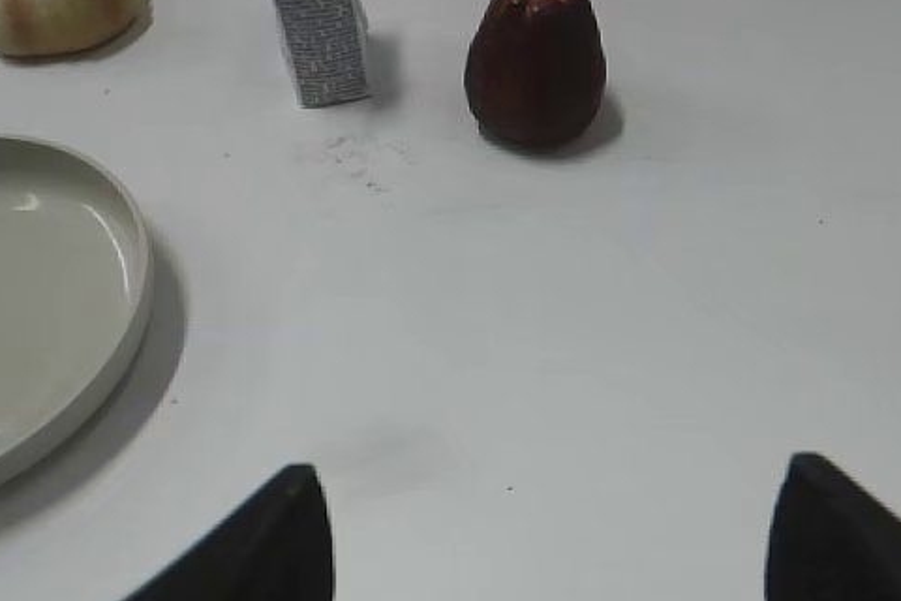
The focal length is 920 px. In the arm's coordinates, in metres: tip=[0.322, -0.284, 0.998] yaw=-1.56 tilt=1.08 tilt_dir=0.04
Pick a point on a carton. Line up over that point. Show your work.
Carton: at (316, 10)
Spot straight below the gripper: below the image
Error right in the image: about -0.130 m
Error up in the image: about 0.387 m
Image right, in the arm's axes = (cos(yaw), sin(yaw)) = (cos(-1.56), sin(-1.56)) = (0.011, -1.000)
Image up, in the arm's axes = (-sin(yaw), cos(yaw)) = (1.000, 0.011)
Move = error right * image right + error up * image up = -0.130 * (0.011, -1.000) + 0.387 * (1.000, 0.011) = (0.386, 0.134) m
Target = tip + move = (0.322, -0.284) + (0.386, 0.134) = (0.708, -0.150) m
Distance to move = sqrt(0.386^2 + 0.134^2) = 0.409 m
Lined up to begin with (within 0.02 m)? 0.409 >= 0.02, so no
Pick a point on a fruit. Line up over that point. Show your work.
Fruit: at (534, 57)
Spot straight below the gripper: below the image
Error right in the image: about -0.014 m
Error up in the image: about 0.346 m
Image right, in the arm's axes = (cos(yaw), sin(yaw)) = (cos(-1.56), sin(-1.56)) = (0.011, -1.000)
Image up, in the arm's axes = (-sin(yaw), cos(yaw)) = (1.000, 0.011)
Move = error right * image right + error up * image up = -0.014 * (0.011, -1.000) + 0.346 * (1.000, 0.011) = (0.346, 0.018) m
Target = tip + move = (0.322, -0.284) + (0.346, 0.018) = (0.668, -0.266) m
Distance to move = sqrt(0.346^2 + 0.018^2) = 0.346 m
Lined up to begin with (within 0.02 m)? 0.346 >= 0.02, so no
